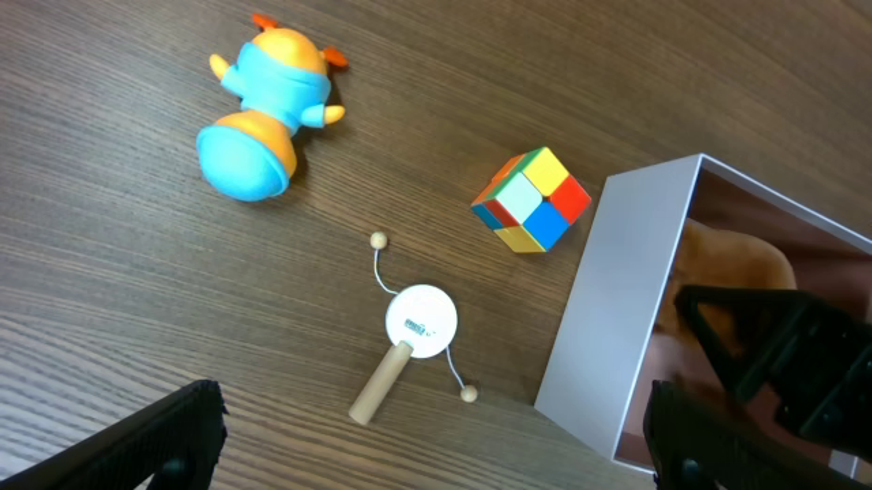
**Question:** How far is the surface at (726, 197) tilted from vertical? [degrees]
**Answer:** 8

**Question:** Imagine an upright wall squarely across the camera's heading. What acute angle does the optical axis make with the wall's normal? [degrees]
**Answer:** 75

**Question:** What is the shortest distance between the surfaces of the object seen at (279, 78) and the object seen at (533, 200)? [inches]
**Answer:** 3.9

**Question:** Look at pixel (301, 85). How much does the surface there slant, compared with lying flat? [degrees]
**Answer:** 42

